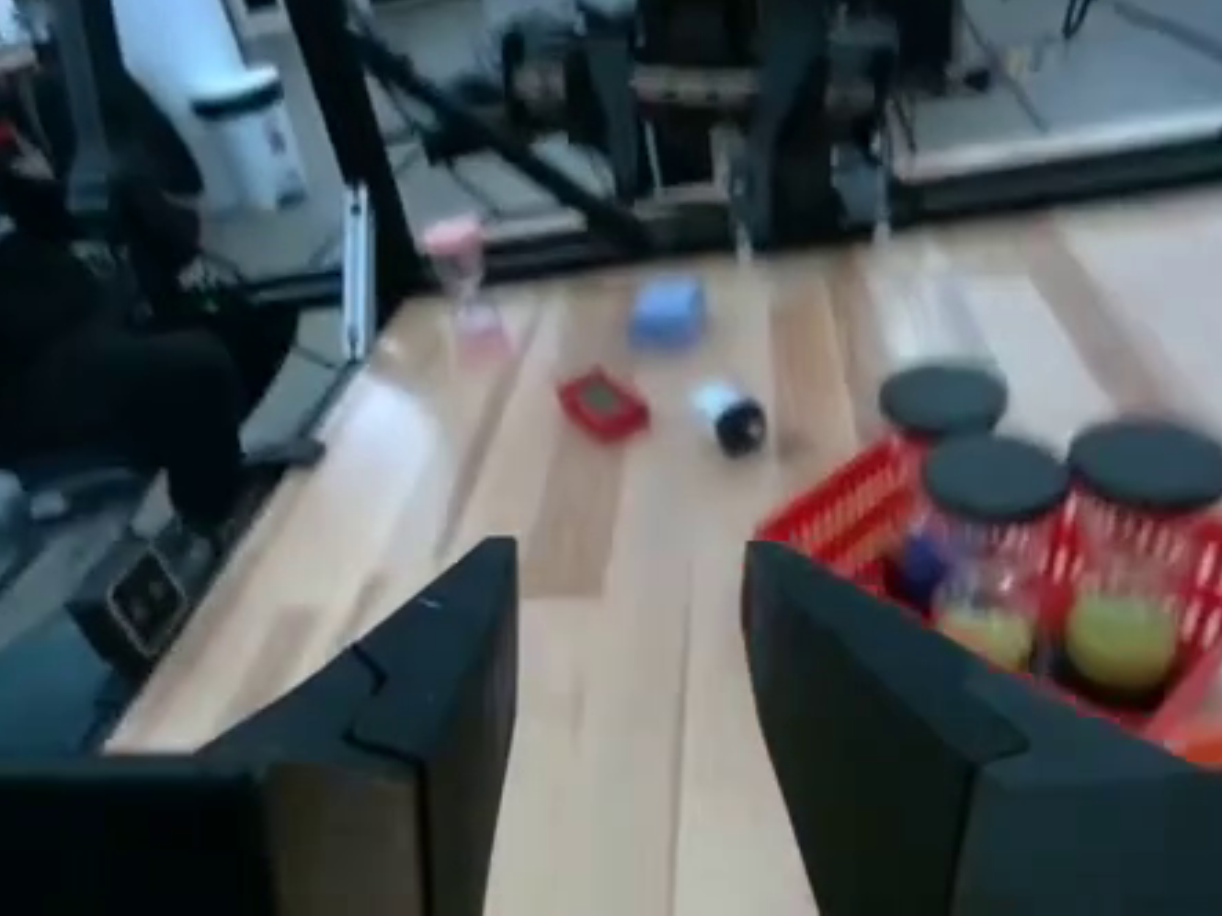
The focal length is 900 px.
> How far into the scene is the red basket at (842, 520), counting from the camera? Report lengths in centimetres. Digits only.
39.2
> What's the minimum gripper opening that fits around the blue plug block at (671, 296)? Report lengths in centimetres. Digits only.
5.1
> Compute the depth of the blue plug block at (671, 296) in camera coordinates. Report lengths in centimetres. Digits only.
64.1
